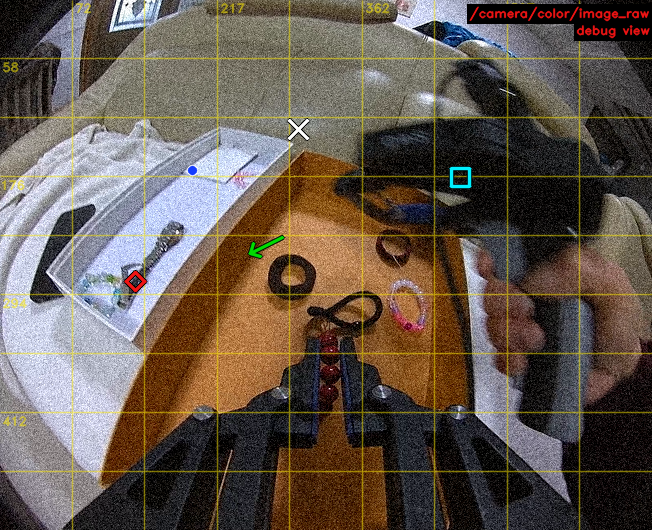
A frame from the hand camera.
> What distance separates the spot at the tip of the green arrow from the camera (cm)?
The camera is 22.9 cm from the spot at the tip of the green arrow.
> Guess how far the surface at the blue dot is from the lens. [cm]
Maybe 29.0 cm.
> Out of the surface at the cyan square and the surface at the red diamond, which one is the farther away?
The surface at the red diamond.
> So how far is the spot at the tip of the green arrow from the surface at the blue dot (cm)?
It's about 18.3 cm.
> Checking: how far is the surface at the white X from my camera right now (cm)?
It's roughly 35.4 cm from the lens.
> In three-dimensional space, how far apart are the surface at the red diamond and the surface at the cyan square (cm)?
They're about 24.7 cm apart.
